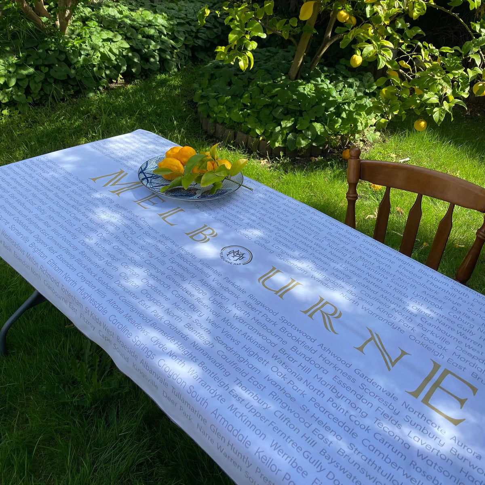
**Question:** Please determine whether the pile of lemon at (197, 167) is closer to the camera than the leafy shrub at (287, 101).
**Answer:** yes

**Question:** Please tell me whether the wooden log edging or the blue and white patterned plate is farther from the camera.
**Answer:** the wooden log edging

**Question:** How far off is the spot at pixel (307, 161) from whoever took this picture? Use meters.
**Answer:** approximately 3.80 meters

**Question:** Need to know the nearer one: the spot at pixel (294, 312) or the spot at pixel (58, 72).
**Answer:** the spot at pixel (294, 312)

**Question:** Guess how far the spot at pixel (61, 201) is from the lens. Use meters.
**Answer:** approximately 1.93 meters

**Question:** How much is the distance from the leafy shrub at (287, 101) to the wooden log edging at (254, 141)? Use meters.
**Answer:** approximately 0.30 meters

